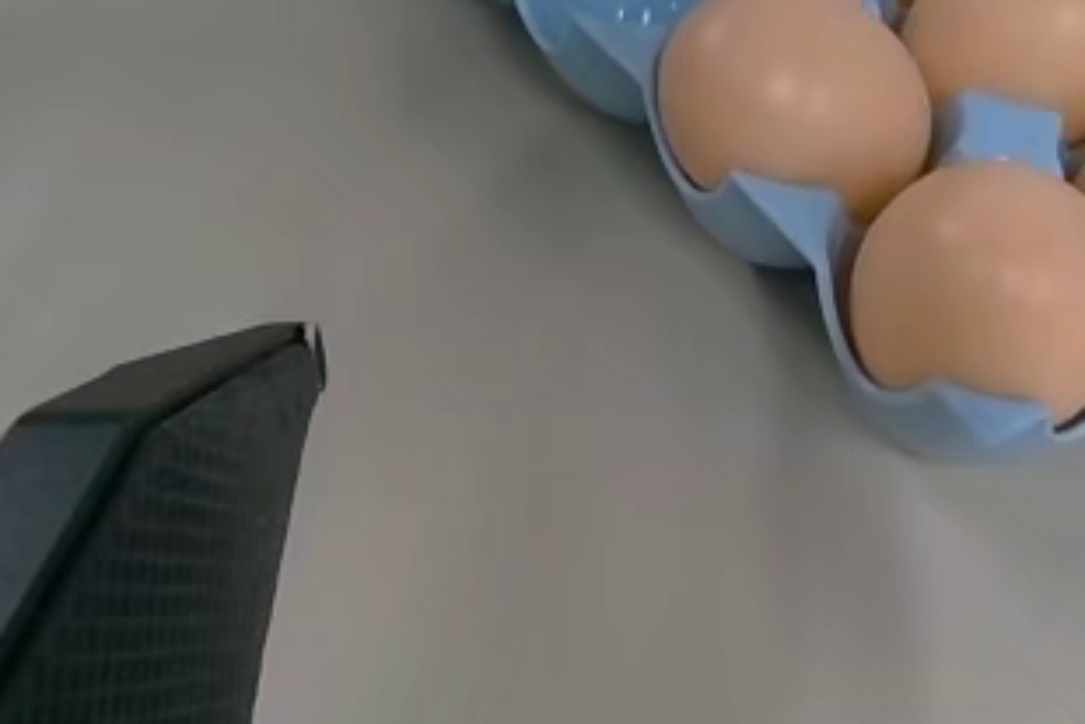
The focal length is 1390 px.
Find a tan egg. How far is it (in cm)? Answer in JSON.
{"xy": [985, 278], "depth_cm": 19.2}
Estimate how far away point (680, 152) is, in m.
0.22
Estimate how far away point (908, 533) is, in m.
0.20
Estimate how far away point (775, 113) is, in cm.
21.5
